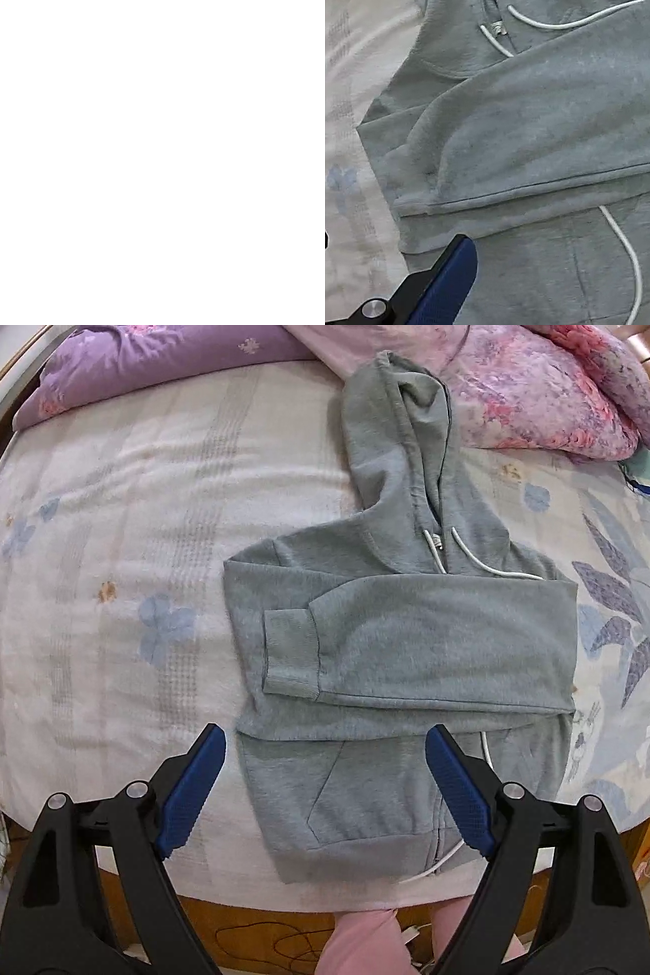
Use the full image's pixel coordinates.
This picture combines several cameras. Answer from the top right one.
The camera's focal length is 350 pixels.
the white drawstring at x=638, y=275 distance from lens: 32.7 centimeters
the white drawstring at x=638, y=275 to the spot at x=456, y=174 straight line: 23.8 centimeters
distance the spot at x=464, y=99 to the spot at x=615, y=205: 21.4 centimeters
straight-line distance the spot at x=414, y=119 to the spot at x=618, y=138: 26.0 centimeters
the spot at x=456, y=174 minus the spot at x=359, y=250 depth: -9.9 centimeters
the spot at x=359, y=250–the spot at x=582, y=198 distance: 36.8 centimeters
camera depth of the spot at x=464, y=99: 41.5 centimeters
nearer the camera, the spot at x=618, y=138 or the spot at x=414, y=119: The spot at x=618, y=138
